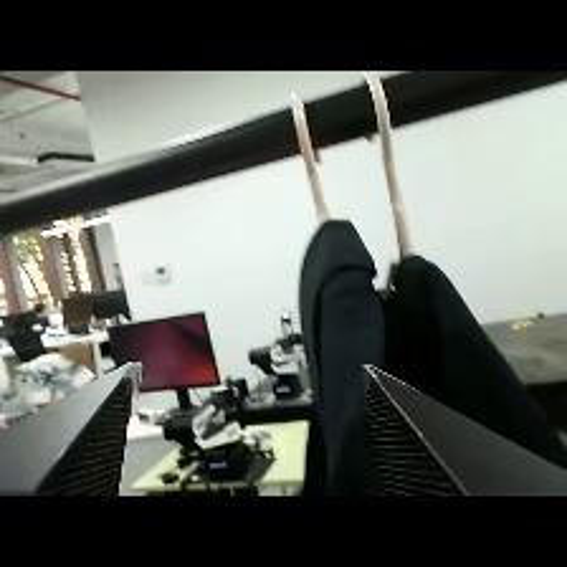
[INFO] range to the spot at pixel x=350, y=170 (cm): 381.8
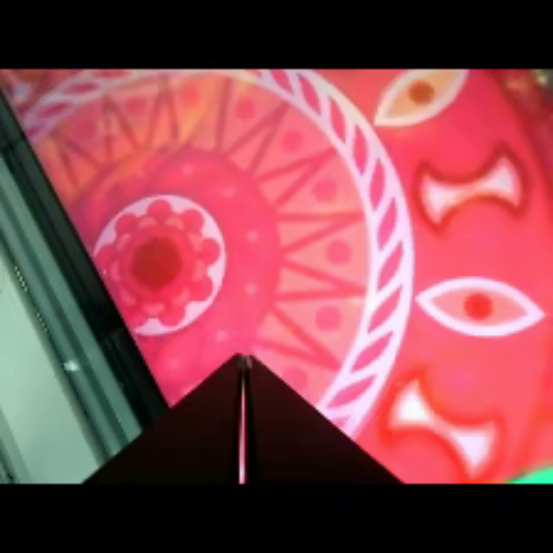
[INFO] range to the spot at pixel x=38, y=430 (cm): 52.0
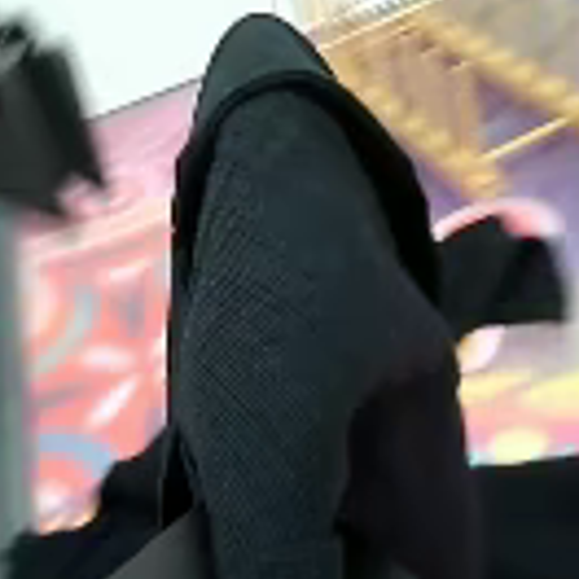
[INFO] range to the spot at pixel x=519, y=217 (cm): 78.8
